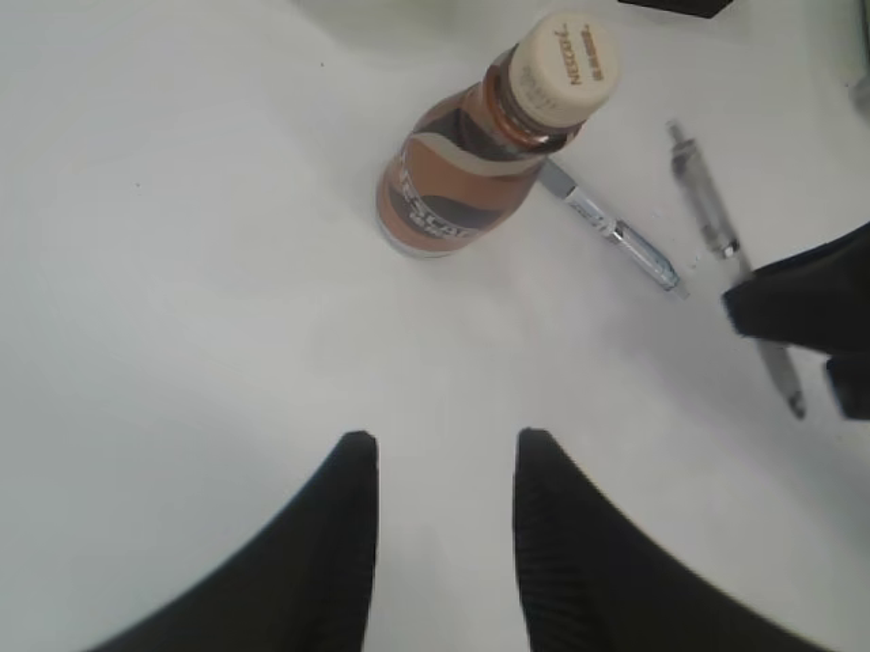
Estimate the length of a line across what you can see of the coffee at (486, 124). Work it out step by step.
True span ≈ 4.4 cm
Edge pixels: (456, 94), (538, 176)
Span in the image = √((538 - 456)² + (176 - 94)²) = 116 px
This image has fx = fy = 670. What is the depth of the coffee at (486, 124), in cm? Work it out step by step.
Distance from the camera = focal length · true span / span in the image = 670 · 4.4 / 116 = 25.4 cm
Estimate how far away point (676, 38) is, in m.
0.433
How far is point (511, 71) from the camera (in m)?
0.211
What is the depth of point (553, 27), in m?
0.202
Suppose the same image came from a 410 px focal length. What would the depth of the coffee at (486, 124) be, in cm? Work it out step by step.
Distance from the camera = focal length · true span / span in the image = 410 · 4.4 / 116 = 15.6 cm
